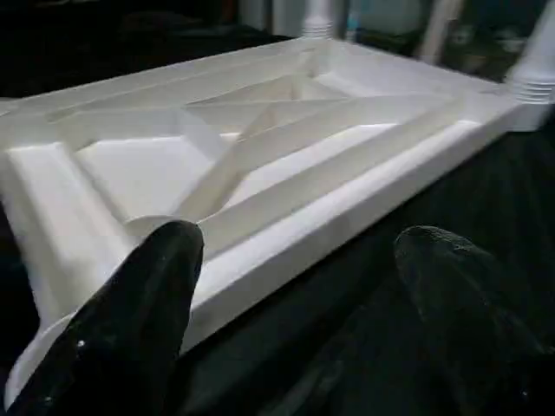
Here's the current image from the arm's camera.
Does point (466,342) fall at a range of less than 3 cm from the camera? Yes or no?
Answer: no
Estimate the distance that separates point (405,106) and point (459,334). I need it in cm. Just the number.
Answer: 37.0
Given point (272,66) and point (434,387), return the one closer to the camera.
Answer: point (434,387)
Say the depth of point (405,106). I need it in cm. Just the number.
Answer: 39.3
